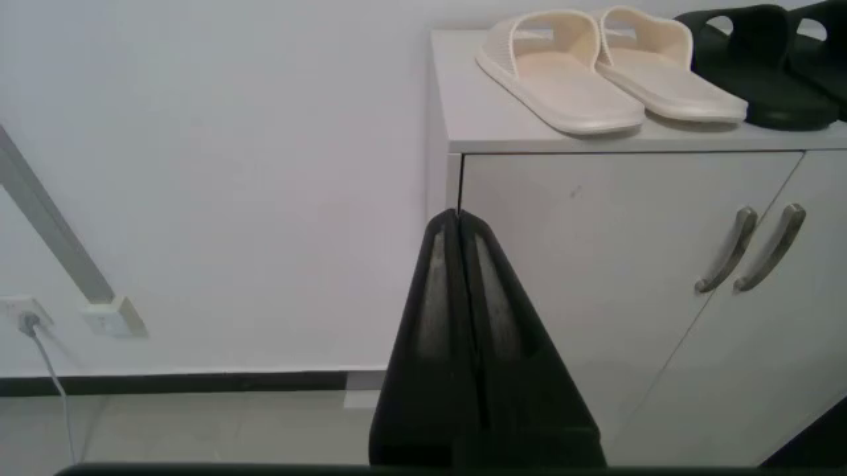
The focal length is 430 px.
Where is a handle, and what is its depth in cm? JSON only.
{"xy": [796, 212], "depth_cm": 25.6}
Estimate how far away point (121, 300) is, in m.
0.566
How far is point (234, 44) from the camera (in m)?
0.387
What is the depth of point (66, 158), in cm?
44.4
